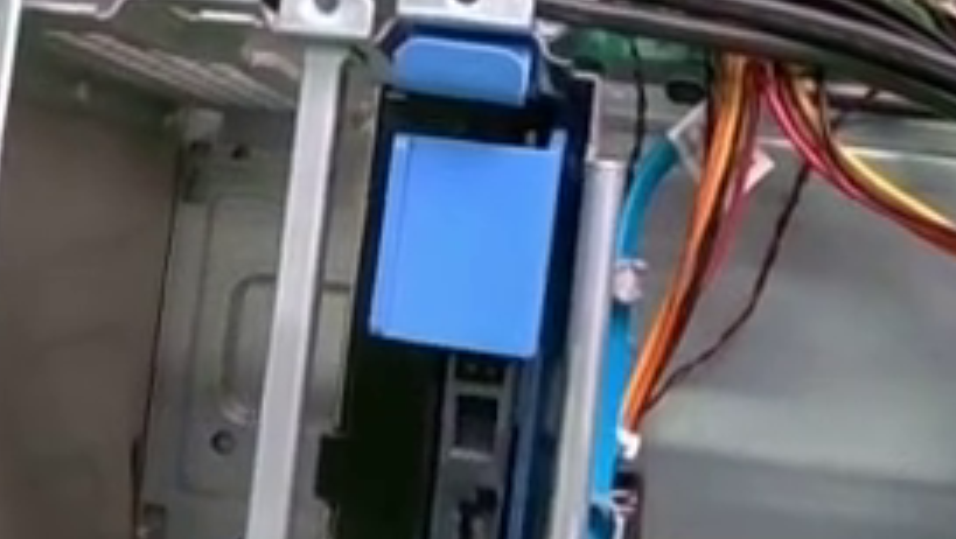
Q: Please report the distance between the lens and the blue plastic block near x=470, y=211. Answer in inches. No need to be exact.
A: 7 in
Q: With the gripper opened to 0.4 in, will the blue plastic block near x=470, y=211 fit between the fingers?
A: no
